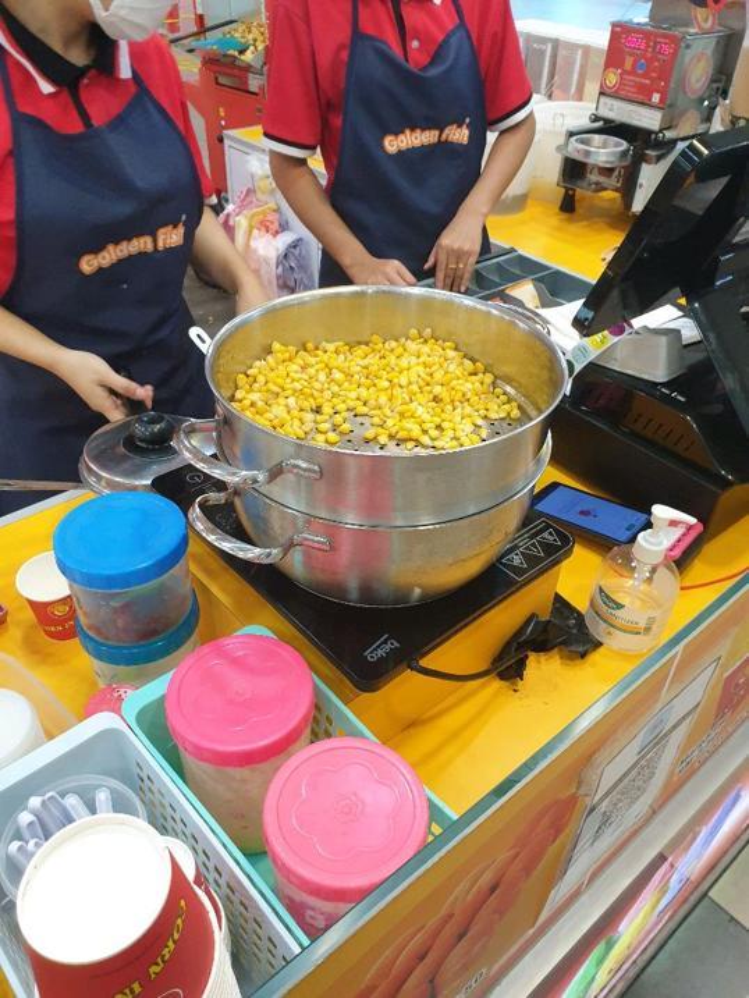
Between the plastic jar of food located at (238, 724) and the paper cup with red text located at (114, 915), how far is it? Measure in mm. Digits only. 204
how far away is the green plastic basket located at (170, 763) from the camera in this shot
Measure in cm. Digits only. 88
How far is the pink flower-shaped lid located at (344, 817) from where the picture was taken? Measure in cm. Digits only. 74
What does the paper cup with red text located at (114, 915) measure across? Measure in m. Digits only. 0.11
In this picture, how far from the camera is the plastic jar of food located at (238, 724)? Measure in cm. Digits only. 78
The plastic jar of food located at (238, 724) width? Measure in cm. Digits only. 11
